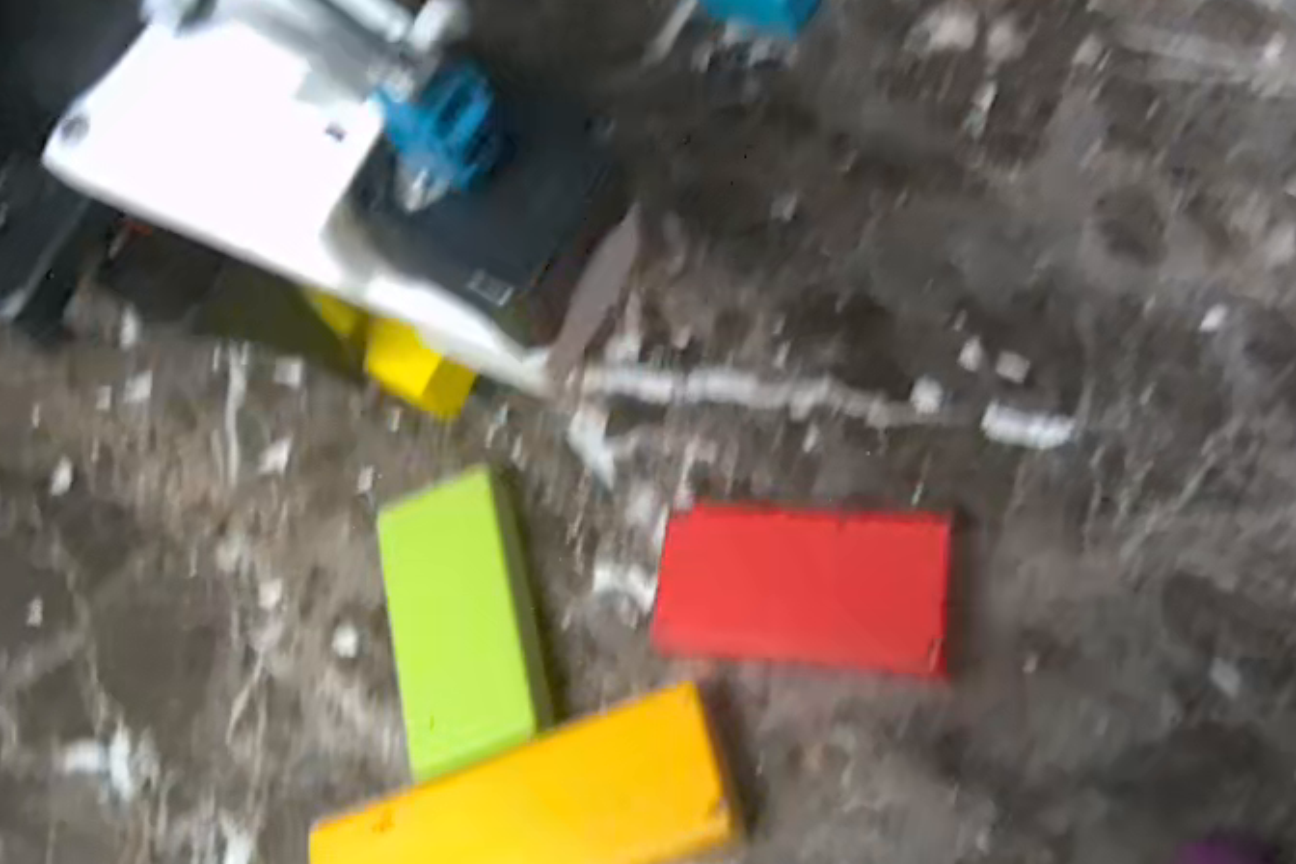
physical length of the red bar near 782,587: 6.0 centimeters
